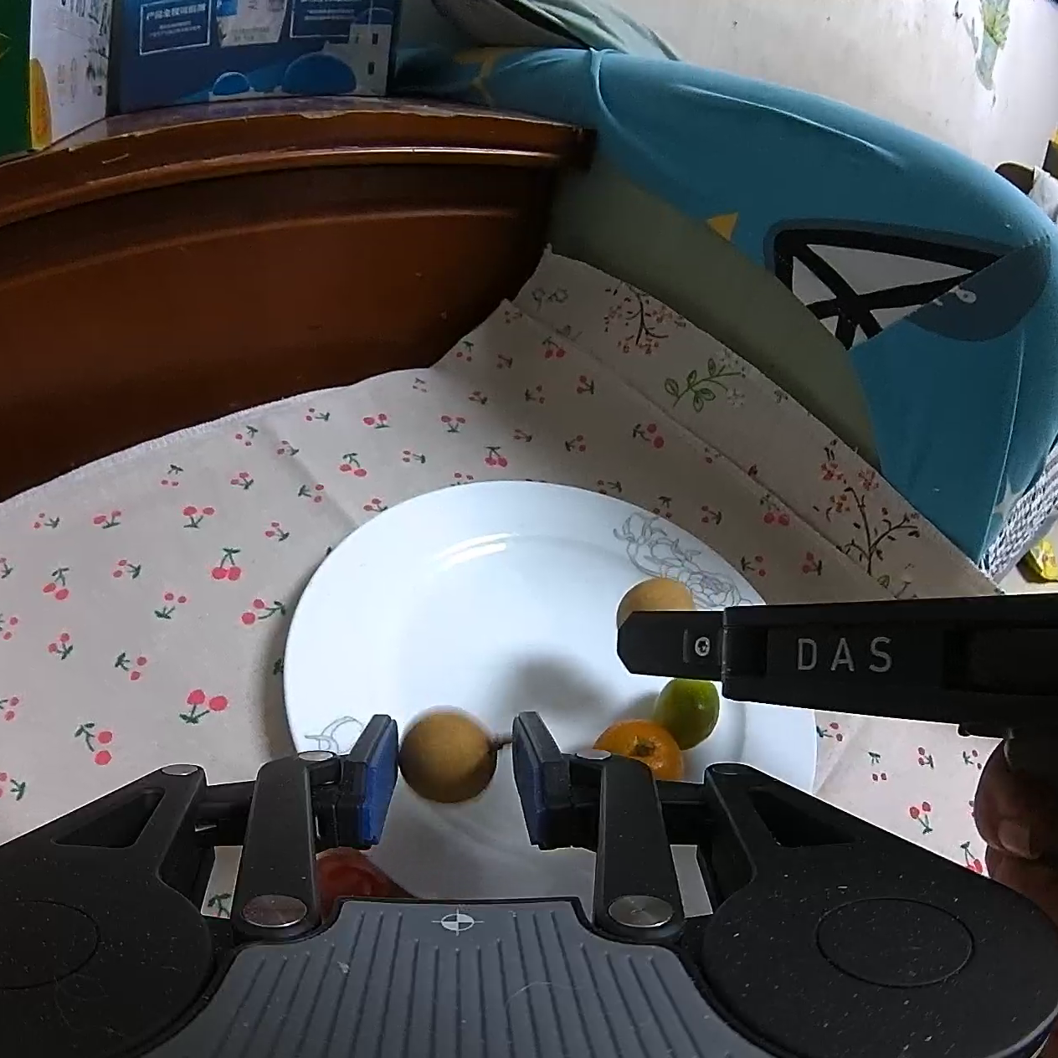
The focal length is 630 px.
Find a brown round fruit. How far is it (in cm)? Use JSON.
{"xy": [446, 761], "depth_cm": 13.9}
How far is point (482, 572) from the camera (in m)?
0.263
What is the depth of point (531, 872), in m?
0.173
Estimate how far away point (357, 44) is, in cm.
35.3
